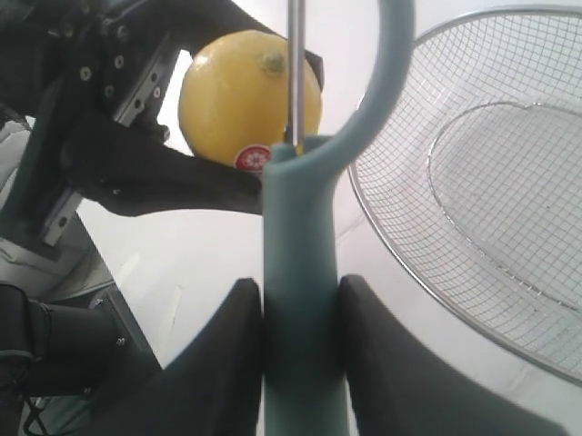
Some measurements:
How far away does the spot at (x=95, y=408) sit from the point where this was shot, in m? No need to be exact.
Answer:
Roughly 0.50 m.
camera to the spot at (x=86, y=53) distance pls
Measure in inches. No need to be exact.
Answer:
Roughly 7 in.
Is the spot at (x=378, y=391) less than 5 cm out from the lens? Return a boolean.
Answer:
False
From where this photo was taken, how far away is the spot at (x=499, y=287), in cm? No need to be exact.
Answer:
Roughly 34 cm.
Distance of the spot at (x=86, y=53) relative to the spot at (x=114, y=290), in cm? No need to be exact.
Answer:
Roughly 46 cm.
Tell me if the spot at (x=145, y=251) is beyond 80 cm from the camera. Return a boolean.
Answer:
False
